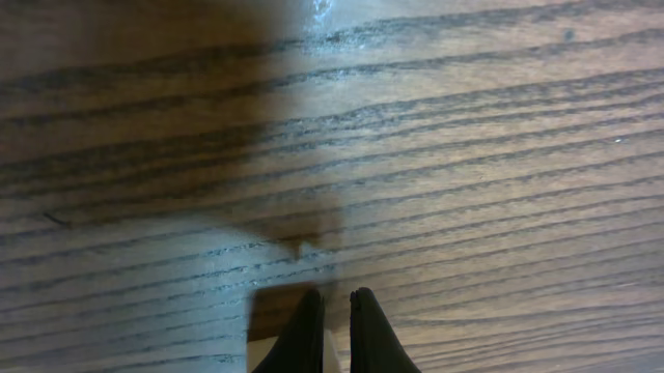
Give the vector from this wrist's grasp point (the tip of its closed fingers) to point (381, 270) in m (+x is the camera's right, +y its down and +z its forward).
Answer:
(0.017, -0.005, 0.021)

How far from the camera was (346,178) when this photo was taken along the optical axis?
99 mm

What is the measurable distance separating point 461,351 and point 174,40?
155 mm

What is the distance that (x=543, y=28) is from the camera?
9.5 cm

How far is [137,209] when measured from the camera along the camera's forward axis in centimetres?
8.8

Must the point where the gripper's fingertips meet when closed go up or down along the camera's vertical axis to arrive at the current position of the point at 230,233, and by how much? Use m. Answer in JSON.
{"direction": "up", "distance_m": 0.020}

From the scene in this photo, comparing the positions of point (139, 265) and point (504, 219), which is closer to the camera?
point (139, 265)

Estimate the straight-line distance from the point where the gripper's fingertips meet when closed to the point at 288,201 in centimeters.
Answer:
3.2

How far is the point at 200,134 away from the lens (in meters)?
0.09

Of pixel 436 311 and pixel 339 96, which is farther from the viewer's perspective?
pixel 436 311

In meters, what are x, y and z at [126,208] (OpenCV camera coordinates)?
(-0.054, 0.006, 0.087)

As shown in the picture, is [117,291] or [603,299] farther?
[603,299]

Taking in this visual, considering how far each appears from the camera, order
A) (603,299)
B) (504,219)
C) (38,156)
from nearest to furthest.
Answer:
(38,156) → (504,219) → (603,299)

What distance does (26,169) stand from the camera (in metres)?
0.08

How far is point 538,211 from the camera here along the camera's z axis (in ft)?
0.40

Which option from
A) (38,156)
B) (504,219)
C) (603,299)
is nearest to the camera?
(38,156)

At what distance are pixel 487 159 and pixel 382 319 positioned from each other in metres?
0.06

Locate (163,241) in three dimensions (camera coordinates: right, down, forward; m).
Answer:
(-0.047, 0.015, 0.094)

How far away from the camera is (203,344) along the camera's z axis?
11.1 cm

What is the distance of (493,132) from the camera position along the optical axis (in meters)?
0.10

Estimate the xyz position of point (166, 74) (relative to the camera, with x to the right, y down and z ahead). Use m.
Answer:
(-0.039, -0.026, 0.078)

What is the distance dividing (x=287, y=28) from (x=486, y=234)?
0.10 metres

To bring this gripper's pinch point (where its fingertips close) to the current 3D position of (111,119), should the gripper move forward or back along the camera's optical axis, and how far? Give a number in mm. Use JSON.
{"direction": "back", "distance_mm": 17}

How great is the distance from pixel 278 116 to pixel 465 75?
0.176ft

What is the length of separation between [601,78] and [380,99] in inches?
2.94

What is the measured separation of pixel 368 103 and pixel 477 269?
7.9 centimetres

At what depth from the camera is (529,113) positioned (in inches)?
4.14
